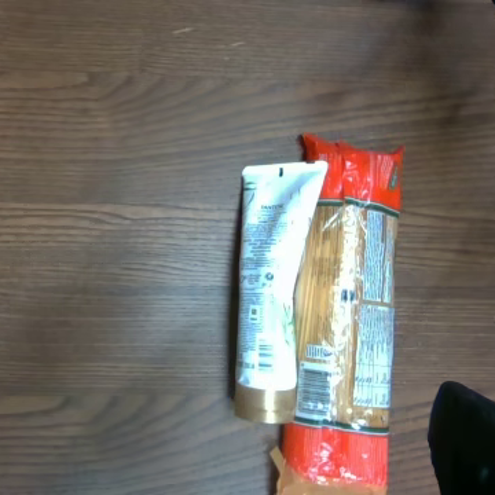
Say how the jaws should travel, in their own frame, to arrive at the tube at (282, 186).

7.8 cm to the right, 4.5 cm down and 28.7 cm forward

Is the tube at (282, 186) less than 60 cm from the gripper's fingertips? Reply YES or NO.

YES

